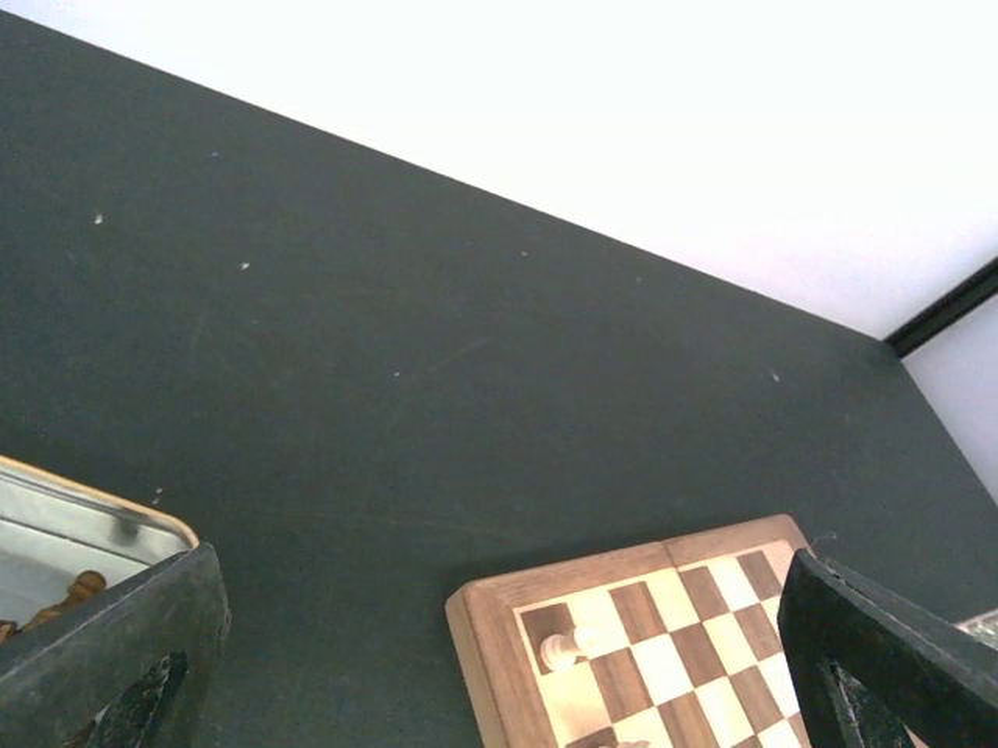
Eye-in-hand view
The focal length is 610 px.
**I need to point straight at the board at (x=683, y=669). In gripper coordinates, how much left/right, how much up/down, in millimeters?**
97 right, 216 down

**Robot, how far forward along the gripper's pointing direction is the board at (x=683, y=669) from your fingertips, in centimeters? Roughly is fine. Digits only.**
16

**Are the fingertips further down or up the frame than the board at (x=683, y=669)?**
up

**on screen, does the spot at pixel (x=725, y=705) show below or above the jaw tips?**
below

